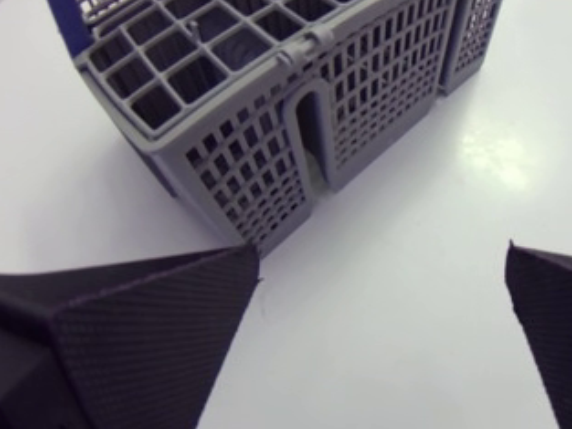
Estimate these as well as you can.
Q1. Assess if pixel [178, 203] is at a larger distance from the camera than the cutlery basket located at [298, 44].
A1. yes

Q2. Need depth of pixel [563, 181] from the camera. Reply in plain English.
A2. I'd estimate 8.2 inches.

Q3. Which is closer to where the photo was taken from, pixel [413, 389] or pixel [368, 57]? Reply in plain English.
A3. Should be pixel [368, 57].

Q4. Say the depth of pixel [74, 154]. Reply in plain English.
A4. Depth: 10.8 inches.

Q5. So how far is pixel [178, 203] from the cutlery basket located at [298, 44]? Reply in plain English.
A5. About 5.9 inches apart.

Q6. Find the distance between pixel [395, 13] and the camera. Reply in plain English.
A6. Around 5.7 inches.

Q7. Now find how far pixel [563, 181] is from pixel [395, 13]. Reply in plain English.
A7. Close to 6.0 inches.

